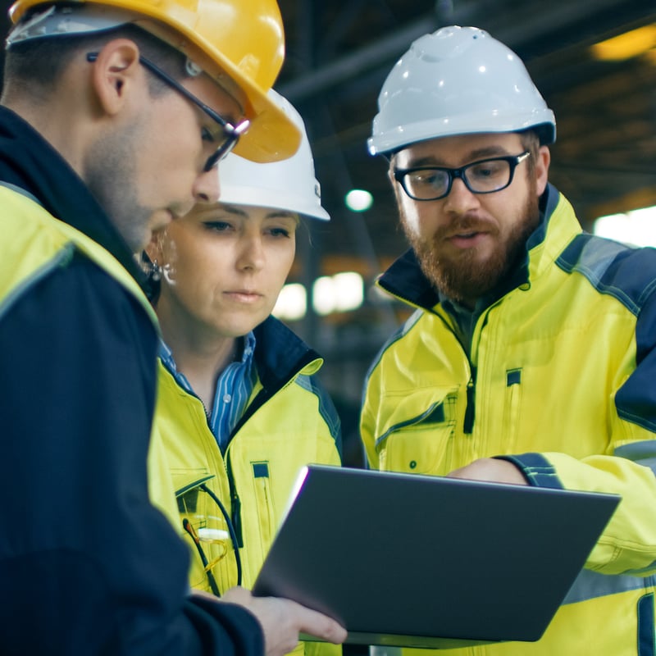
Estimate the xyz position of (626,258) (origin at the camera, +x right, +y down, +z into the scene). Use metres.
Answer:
(0.69, -0.16, 2.03)

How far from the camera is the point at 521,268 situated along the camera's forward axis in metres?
2.08

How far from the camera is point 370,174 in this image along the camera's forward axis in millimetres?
11133

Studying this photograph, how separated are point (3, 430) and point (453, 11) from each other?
5.53 m

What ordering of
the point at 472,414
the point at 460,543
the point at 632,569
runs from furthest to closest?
the point at 472,414 > the point at 632,569 > the point at 460,543

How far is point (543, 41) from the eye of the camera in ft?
18.9

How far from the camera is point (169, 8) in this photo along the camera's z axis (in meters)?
1.23

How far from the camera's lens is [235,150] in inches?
78.1

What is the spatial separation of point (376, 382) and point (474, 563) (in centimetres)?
107

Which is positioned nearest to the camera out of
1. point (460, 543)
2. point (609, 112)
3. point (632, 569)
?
point (460, 543)

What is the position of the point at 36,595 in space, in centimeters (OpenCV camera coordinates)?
(-30, 28, 90)

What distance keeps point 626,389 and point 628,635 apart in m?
0.52

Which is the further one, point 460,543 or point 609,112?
point 609,112

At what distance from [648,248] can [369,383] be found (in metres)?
0.88

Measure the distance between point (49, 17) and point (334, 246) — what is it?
12.3 meters

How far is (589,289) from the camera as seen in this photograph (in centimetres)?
203

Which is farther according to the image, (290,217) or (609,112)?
(609,112)

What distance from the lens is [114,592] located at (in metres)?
0.91

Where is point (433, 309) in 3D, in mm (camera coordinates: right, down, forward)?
(285, -50, 2363)

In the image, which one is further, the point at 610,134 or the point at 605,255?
the point at 610,134

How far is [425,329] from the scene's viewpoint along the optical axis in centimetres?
245

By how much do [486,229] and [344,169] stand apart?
27.8 feet

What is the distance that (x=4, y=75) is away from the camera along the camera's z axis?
1280 millimetres
